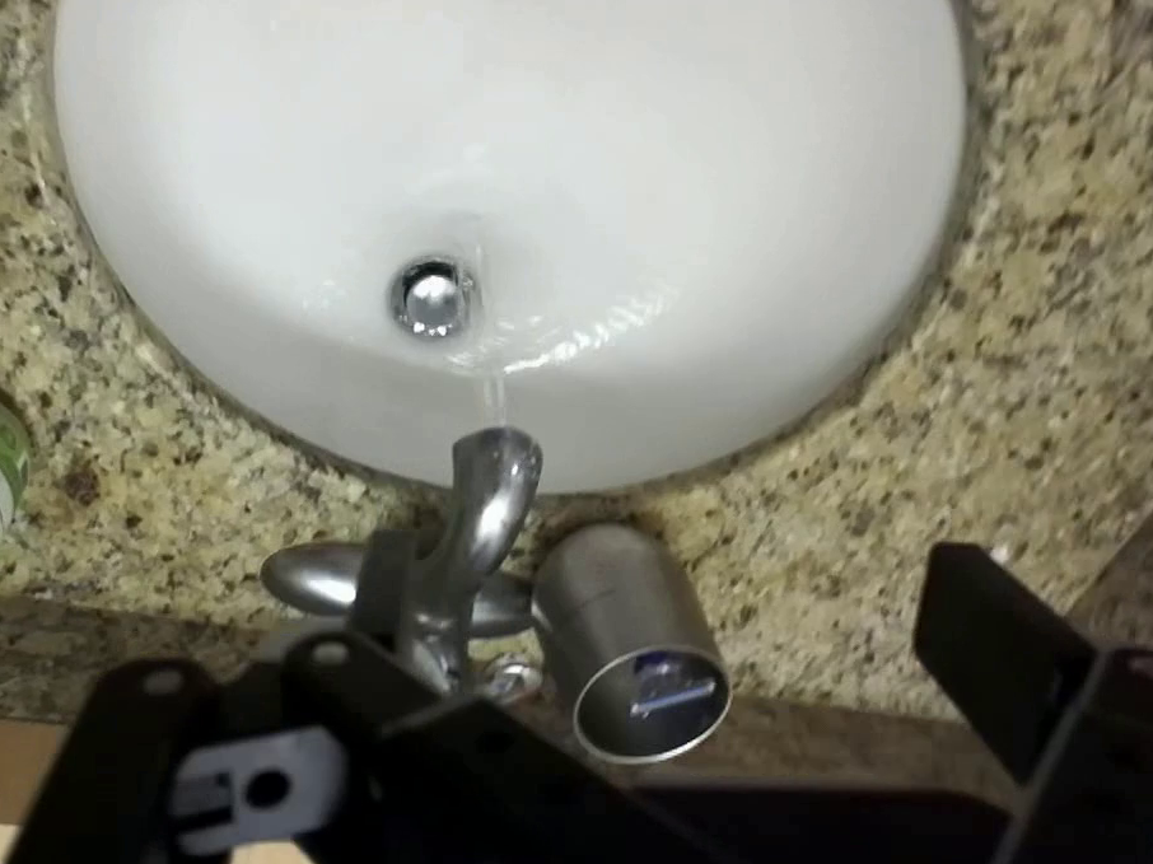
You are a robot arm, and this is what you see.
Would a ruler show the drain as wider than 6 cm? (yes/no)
No
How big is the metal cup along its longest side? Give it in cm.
At its longest, the metal cup measures roughly 12.3 cm.
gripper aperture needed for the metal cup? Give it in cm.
The real width of the metal cup is roughly 8.1 cm.
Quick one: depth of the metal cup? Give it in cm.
The camera's distance to the metal cup comes out to 42.6 cm.
